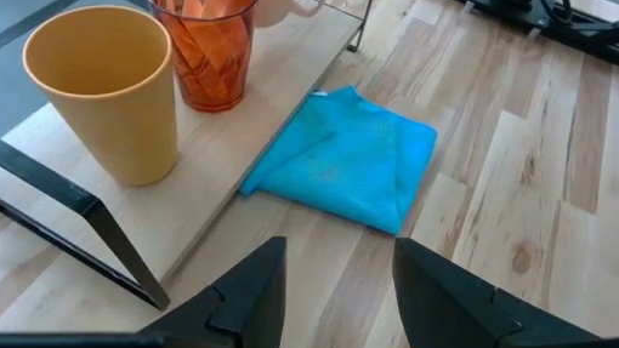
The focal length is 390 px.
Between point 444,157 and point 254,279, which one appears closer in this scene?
point 254,279

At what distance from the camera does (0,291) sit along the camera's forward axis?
314 millimetres

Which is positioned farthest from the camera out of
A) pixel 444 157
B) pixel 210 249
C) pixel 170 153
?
pixel 444 157

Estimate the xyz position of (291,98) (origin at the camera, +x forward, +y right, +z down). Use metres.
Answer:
(0.413, -0.018, -0.078)

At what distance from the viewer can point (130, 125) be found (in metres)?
0.253

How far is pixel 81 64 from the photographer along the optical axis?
0.279 meters

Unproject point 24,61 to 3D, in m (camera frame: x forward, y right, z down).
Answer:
(0.232, -0.168, -0.066)

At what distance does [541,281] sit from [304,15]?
1.280ft

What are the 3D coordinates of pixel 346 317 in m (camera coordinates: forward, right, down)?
(0.338, 0.032, 0.125)

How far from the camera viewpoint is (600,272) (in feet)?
1.291

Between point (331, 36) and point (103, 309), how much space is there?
37.3 cm

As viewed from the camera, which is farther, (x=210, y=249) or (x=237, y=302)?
(x=210, y=249)

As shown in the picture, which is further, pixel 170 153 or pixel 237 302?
pixel 170 153

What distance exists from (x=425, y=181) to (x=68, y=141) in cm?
35.2

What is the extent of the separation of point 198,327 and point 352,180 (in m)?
0.345

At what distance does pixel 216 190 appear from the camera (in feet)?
1.118

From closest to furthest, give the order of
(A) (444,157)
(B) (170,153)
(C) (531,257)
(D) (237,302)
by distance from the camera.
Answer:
(D) (237,302)
(B) (170,153)
(C) (531,257)
(A) (444,157)

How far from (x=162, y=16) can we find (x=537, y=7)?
1.864ft

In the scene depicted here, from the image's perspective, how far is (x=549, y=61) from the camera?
581mm

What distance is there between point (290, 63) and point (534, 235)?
0.320 metres

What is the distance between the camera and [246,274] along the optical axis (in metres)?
0.079

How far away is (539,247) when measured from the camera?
1.313 feet

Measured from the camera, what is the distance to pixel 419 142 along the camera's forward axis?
44.1 centimetres
